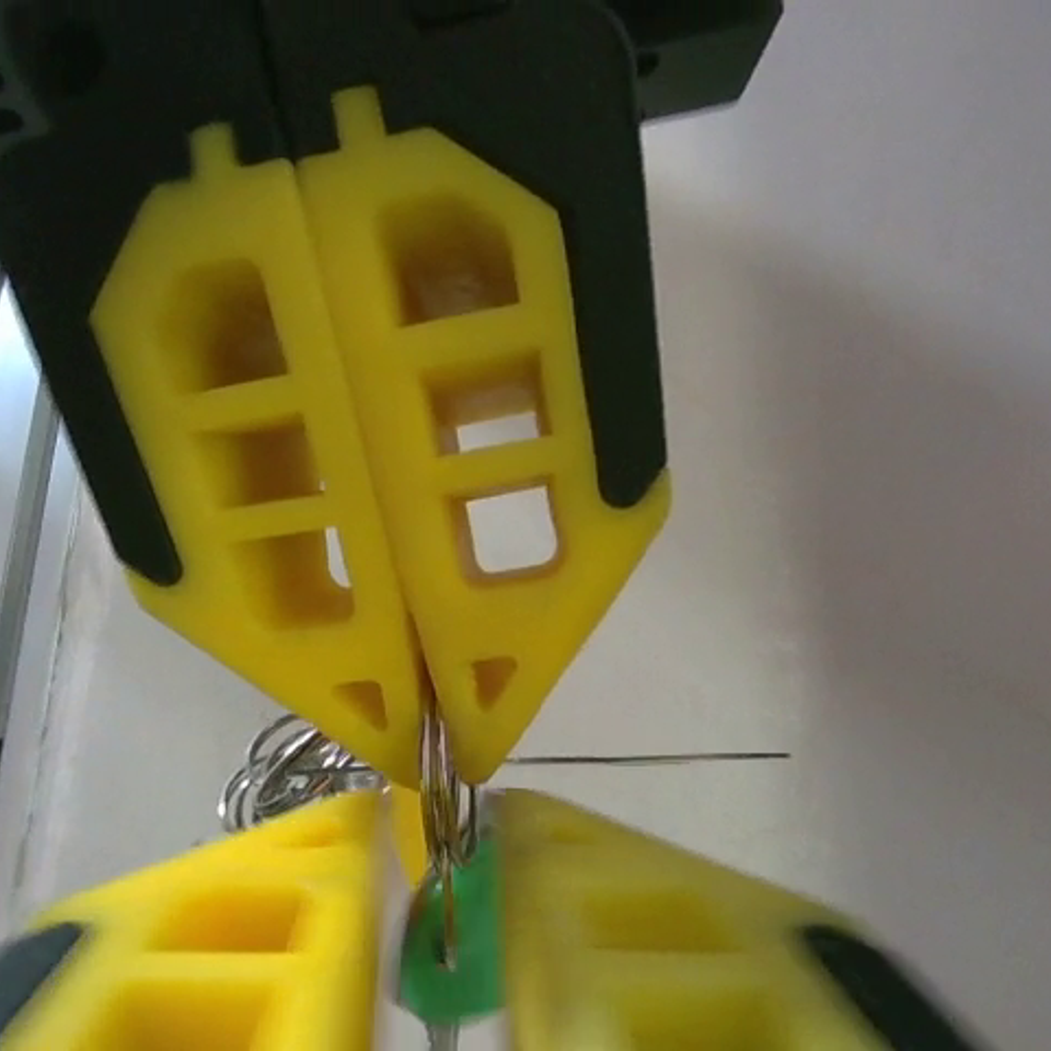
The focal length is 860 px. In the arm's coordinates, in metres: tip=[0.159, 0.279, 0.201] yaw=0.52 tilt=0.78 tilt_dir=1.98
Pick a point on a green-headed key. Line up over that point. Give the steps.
Green-headed key: at (449, 953)
Where the gripper would land: (443, 833)
Error right in the image ≈ 0.002 m
Error up in the image ≈ -0.013 m
Image right, in the arm's axes = (cos(yaw), sin(yaw)) = (cos(0.52), sin(0.52)) = (0.868, 0.497)
Image up, in the arm's axes = (-sin(yaw), cos(yaw)) = (-0.497, 0.868)
Move = error right × image right + error up × image up = 0.002 × (0.868, 0.497) + (-0.013) × (-0.497, 0.868) = (0.008, -0.010) m
New position = tip + move = (0.159, 0.279) + (0.008, -0.010) = (0.167, 0.269) m
Length of the move = √(0.008² + (-0.010)²) = 0.013 m
Lined up already (within 0.02 m)? 0.013 < 0.02, so yes
